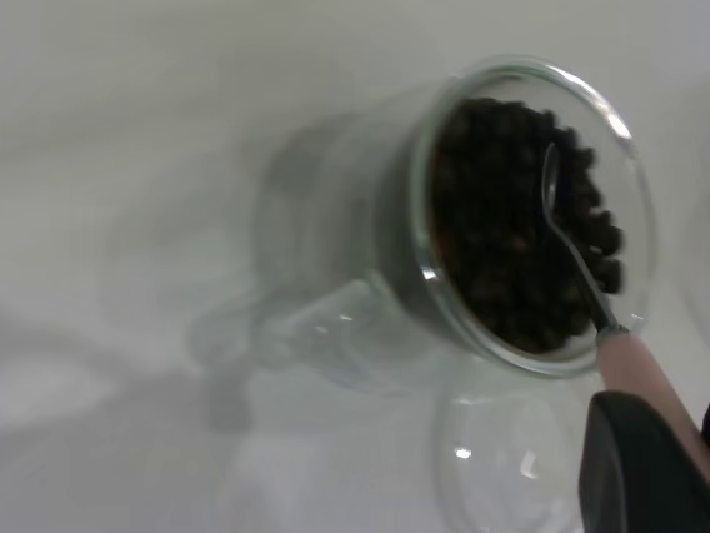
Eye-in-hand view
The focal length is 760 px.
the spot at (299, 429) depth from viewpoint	26.1 cm.
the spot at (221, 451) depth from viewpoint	24.7 cm.
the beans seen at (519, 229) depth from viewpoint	22.1 cm.
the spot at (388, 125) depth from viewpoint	29.7 cm.
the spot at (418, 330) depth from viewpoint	28.7 cm.
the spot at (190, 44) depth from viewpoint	26.5 cm.
